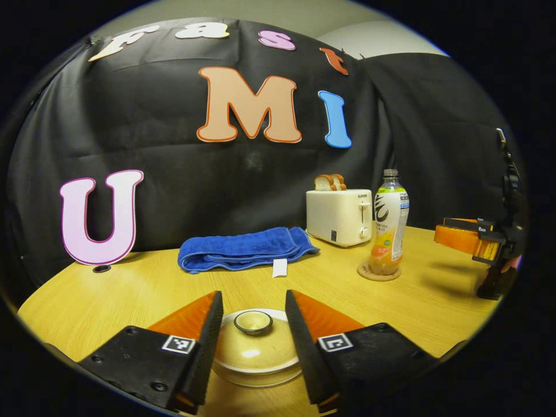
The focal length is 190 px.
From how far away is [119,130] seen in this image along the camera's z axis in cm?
41.8

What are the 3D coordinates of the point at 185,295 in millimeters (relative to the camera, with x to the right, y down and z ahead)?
(-173, 192, 289)

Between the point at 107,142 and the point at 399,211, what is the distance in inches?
34.65

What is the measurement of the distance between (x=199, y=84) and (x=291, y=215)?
27.78 inches

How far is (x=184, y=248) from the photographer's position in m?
0.486

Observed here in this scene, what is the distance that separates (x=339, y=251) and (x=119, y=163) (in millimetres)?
806

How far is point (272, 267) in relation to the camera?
0.440 meters

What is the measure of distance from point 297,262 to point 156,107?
2.435 ft

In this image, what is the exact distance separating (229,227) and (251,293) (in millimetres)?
398

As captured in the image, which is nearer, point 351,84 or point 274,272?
point 274,272

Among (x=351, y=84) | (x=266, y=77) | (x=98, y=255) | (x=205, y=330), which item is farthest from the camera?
(x=351, y=84)

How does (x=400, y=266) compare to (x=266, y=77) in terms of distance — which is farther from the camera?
(x=266, y=77)

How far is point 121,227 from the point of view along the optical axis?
433mm

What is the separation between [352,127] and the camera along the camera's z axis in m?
0.892

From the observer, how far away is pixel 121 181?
0.460 meters

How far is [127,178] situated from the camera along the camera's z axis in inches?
18.52

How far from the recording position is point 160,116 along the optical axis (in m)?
0.473

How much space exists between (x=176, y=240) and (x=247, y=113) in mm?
588

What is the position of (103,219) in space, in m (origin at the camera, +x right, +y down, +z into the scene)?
(-0.609, 0.042, 0.438)

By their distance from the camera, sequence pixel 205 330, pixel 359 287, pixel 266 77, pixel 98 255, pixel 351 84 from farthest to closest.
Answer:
1. pixel 351 84
2. pixel 266 77
3. pixel 98 255
4. pixel 359 287
5. pixel 205 330

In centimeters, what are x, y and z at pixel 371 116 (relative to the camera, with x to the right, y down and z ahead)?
(60.2, -63.8, 91.6)

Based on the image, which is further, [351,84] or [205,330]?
[351,84]

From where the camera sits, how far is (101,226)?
0.432 m
